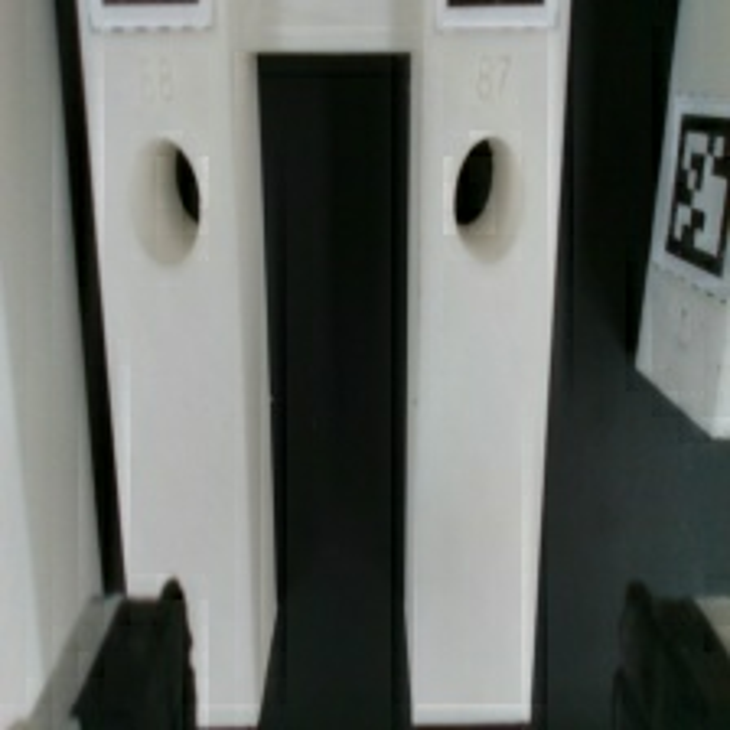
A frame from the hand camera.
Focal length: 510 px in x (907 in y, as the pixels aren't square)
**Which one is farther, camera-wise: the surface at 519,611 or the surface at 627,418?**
the surface at 627,418

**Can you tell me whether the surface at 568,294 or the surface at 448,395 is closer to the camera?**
the surface at 448,395

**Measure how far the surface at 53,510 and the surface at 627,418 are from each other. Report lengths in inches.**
6.2 inches

